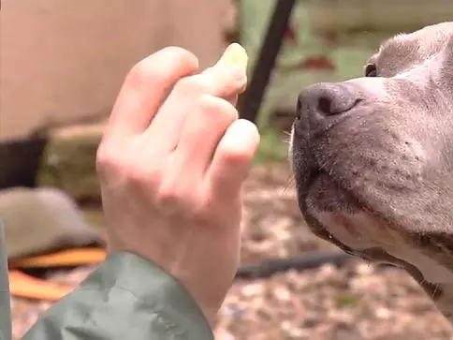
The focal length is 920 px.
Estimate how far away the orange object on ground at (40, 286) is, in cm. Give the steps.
Edges: (8, 272), (71, 290)
Physical size: about 16.2 cm
Size in pixels = sqrt((71 - 8)^2 + (290 - 272)^2) = 66 px
Distance = focal length * physical size / size in pixels = 920 * 16.2 / 66 = 225.8 cm
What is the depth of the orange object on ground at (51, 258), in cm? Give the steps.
Edges: (8, 261), (106, 255)
Physical size: about 26.5 cm
Size in pixels = sqrt((106 - 8)^2 + (261 - 255)^2) = 98 px
Distance = focal length * physical size / size in pixels = 920 * 26.5 / 98 = 248.8 cm
